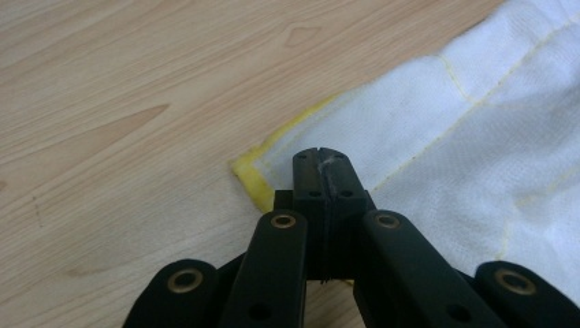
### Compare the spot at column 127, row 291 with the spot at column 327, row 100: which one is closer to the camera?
The spot at column 127, row 291

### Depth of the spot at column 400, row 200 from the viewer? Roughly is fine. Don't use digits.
Eleven centimetres

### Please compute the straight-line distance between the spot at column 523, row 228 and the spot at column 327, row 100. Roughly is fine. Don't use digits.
Nine centimetres

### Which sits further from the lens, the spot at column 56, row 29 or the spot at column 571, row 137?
The spot at column 56, row 29

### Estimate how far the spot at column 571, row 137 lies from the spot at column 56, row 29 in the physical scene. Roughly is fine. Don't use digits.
Twenty-five centimetres

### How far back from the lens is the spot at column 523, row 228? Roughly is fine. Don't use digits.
Ten centimetres

